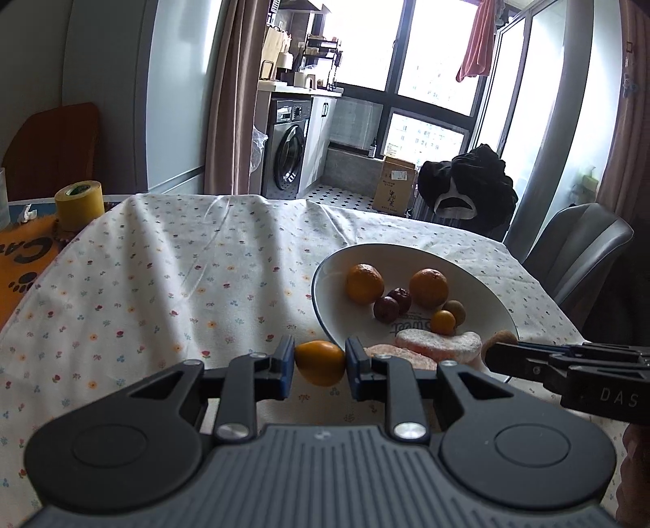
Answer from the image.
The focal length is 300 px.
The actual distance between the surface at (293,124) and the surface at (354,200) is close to 1.04 meters.
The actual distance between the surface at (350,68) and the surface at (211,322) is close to 2.94 meters.
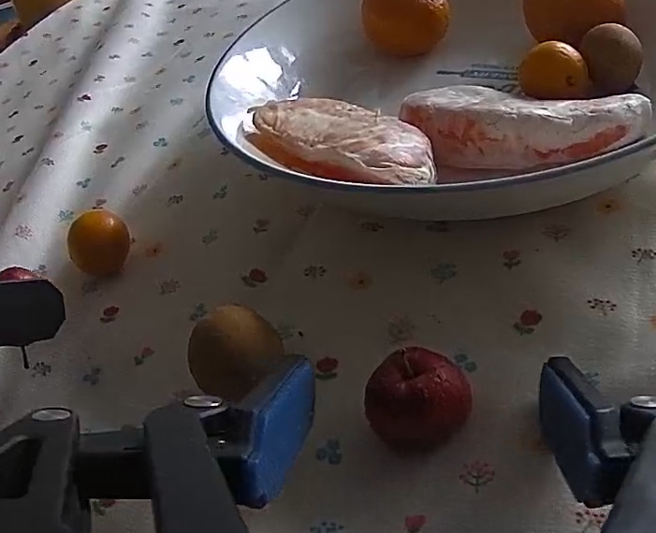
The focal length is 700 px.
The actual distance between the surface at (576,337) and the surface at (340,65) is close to 0.18 meters.
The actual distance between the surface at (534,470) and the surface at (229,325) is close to 0.08 meters.
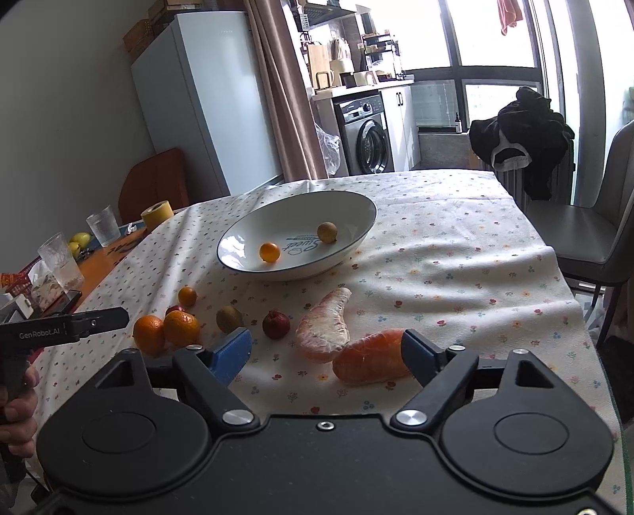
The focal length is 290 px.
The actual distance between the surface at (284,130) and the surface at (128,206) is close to 0.86 meters.
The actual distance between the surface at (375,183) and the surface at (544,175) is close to 0.87 meters.
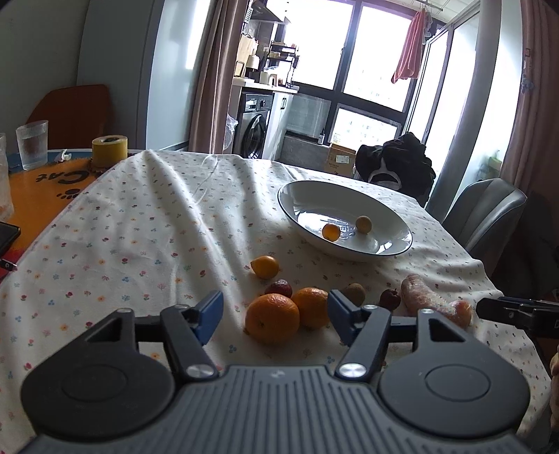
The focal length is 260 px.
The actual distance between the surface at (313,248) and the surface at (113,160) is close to 0.42 meters.
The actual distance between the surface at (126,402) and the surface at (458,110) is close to 1.89 meters.
